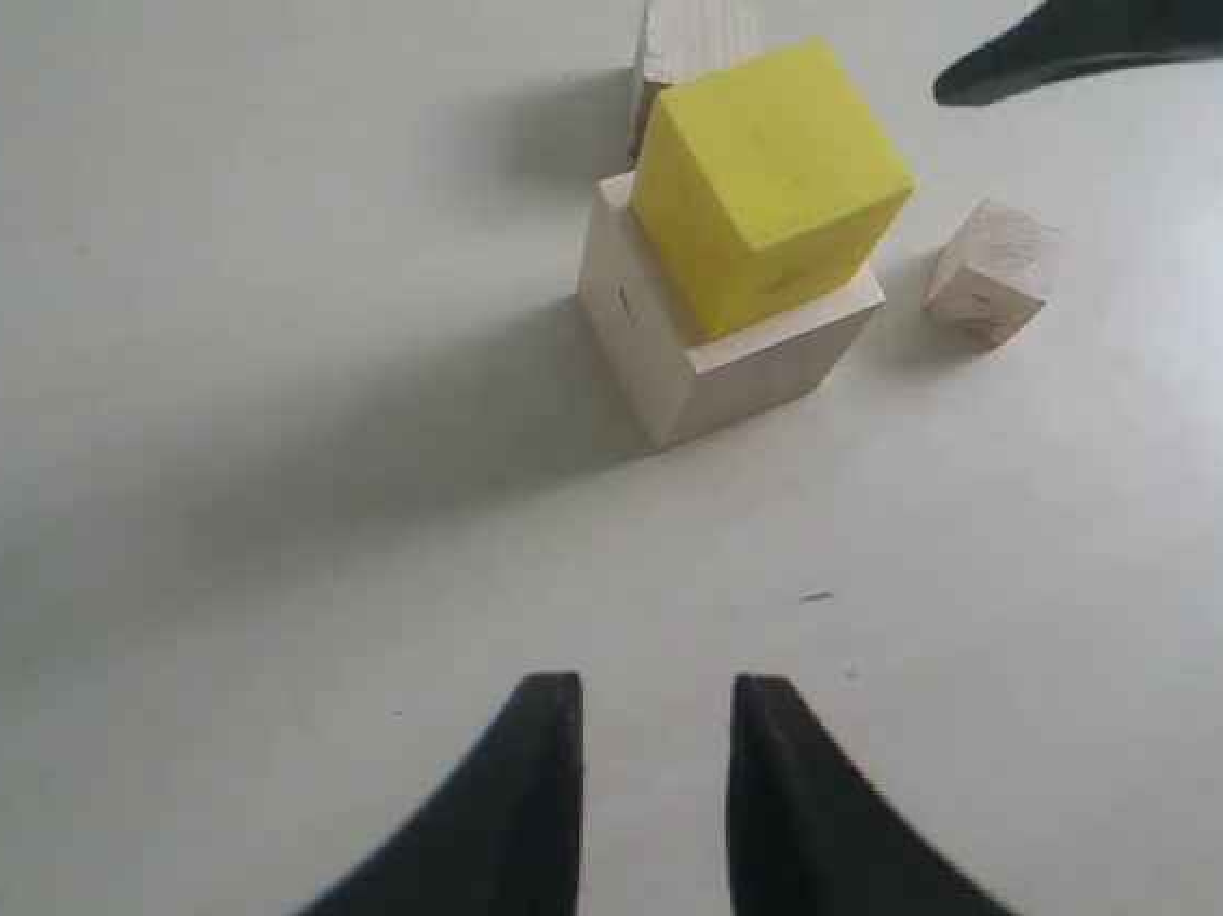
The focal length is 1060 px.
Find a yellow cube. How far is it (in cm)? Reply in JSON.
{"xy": [774, 182], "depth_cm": 31.5}
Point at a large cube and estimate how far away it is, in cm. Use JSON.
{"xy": [688, 383], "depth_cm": 37.0}
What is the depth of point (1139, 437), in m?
0.471
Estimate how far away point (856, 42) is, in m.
0.523
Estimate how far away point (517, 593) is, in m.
0.402
